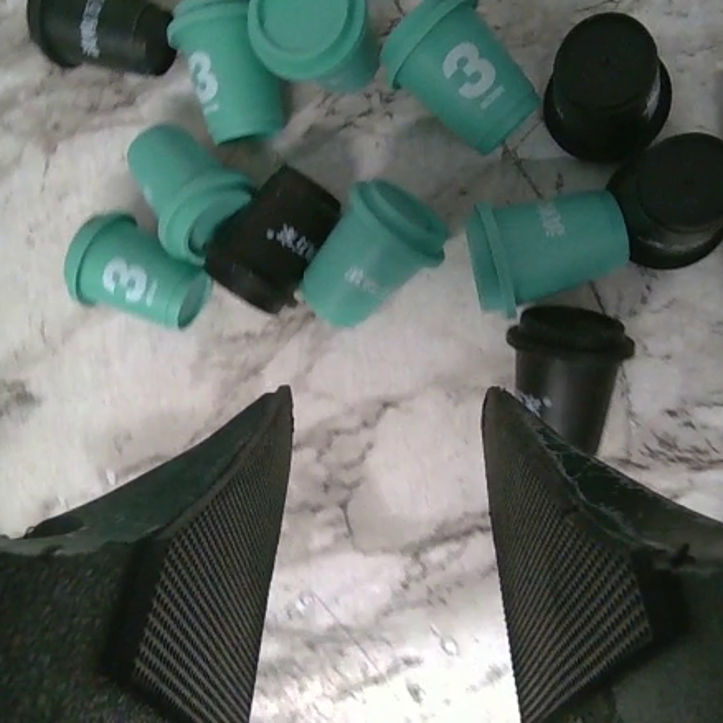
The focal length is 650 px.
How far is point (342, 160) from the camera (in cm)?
22.6
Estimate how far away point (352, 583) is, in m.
0.23
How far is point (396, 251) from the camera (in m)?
0.19
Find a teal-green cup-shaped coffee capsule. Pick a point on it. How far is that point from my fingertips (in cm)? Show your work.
Where the fingertips would meet: at (371, 409), depth ≈ 14.9 cm
Teal-green cup-shaped coffee capsule: at (443, 53), depth ≈ 18.5 cm
Ahead = object depth - fingertip depth = 18.5 - 14.9 = 3.6 cm
Right of the fingertips ≈ 1.9 cm
Down from the fingertips ≈ -9.7 cm
Distance = √(ahead² + right² + down²) = √(3.6² + 1.9² + (-9.7)²) = 10.5 cm
